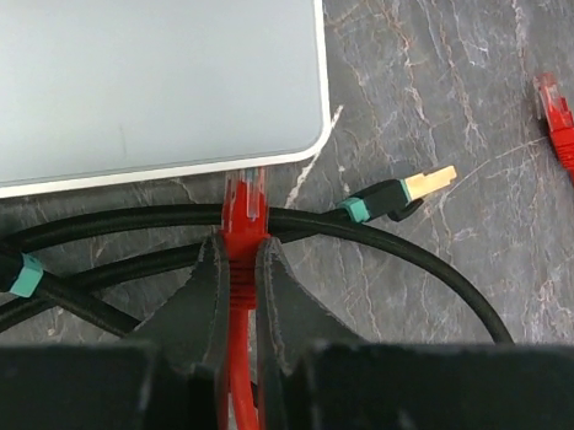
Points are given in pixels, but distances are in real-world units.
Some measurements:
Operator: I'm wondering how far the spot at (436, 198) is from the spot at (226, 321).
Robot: 13.4 cm
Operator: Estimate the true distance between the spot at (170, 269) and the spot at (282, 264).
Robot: 4.5 cm
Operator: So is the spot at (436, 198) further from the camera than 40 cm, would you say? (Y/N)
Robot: N
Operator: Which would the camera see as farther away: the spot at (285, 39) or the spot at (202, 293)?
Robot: the spot at (285, 39)
